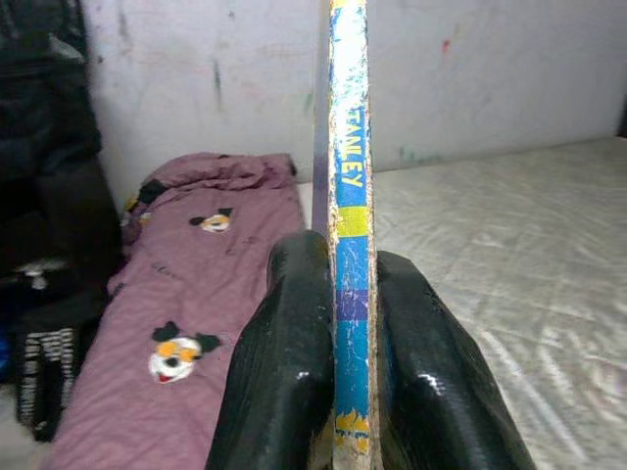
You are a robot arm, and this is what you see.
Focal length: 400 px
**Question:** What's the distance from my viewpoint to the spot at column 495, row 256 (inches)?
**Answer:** 34.2 in

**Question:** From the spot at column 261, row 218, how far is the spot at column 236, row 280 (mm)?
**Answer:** 263 mm

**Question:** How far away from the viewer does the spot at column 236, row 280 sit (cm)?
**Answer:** 83.6 cm

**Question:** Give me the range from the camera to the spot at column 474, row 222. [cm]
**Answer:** 101.3 cm

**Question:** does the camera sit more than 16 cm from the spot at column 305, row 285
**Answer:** no

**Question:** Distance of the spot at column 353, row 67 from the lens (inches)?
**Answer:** 3.5 in

